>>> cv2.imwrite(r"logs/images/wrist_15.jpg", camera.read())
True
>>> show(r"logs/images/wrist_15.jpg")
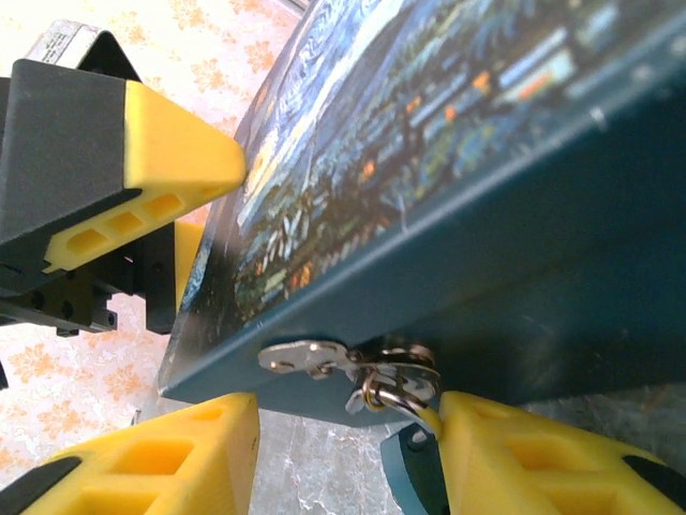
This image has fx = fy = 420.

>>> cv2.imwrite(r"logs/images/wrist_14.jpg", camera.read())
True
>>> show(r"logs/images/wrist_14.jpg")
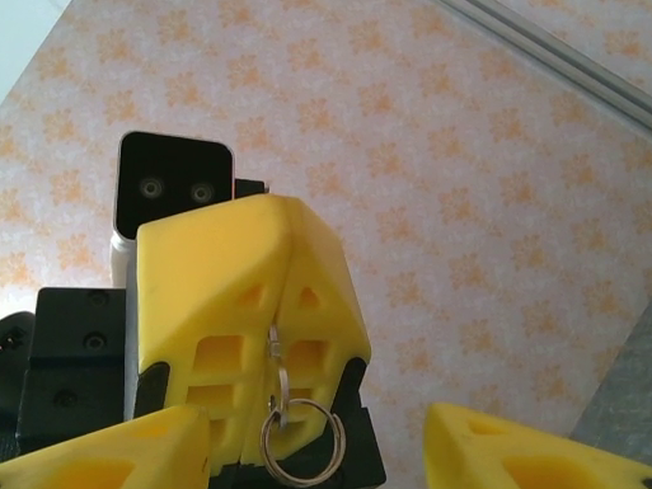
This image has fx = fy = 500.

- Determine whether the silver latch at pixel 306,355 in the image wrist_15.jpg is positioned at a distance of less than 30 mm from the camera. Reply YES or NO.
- NO
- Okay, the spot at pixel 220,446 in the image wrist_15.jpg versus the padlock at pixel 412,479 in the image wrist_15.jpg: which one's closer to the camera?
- The spot at pixel 220,446 in the image wrist_15.jpg is closer.
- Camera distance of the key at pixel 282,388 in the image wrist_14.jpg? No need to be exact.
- Maybe 105 mm.
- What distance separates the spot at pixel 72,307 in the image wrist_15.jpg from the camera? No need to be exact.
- The spot at pixel 72,307 in the image wrist_15.jpg sits about 159 mm away.
